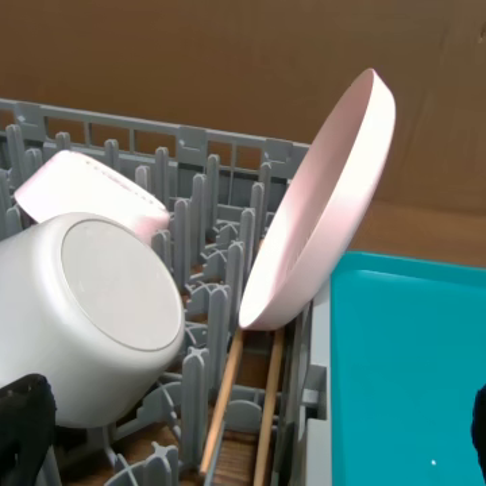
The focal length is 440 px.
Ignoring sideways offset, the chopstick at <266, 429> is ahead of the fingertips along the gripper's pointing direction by 4.4 inches.
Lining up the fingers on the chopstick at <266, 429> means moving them 0.0 inches right and 5.4 inches down.
